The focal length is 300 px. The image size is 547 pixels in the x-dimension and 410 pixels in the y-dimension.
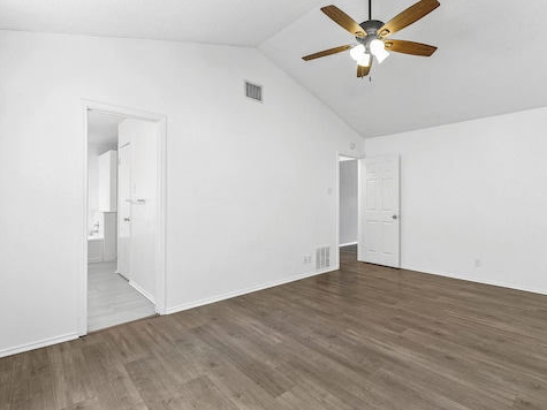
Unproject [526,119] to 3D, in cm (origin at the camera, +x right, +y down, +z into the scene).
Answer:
(357, -121, 380)

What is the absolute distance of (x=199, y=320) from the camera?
3.29 m

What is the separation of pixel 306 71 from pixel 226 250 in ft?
9.34

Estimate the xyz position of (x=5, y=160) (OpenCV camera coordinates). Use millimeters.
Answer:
(-2174, -372, 2657)

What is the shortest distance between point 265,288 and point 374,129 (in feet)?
11.5

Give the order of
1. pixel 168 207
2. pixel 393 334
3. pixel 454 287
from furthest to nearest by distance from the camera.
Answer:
pixel 454 287 → pixel 168 207 → pixel 393 334

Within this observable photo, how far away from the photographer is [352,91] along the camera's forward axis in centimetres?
452

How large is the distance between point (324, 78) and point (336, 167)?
1.57m

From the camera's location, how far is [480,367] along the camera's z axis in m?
2.16

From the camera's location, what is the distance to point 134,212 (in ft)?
14.6

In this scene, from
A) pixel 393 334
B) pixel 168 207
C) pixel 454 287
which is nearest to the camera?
pixel 393 334

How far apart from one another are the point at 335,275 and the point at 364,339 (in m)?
2.22

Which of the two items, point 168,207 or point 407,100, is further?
point 407,100

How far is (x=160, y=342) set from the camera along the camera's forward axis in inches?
112

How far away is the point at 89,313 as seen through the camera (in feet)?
11.6

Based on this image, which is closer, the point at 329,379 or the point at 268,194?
the point at 329,379

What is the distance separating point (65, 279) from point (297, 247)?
9.55 ft

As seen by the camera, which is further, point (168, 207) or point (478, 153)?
point (478, 153)

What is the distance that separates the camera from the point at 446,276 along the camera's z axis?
4676 millimetres

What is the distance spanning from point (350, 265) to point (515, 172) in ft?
10.1

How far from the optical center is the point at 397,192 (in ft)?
17.3

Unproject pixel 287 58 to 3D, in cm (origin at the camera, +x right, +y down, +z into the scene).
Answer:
(22, -212, 419)

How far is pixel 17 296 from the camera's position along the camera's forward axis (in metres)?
2.75
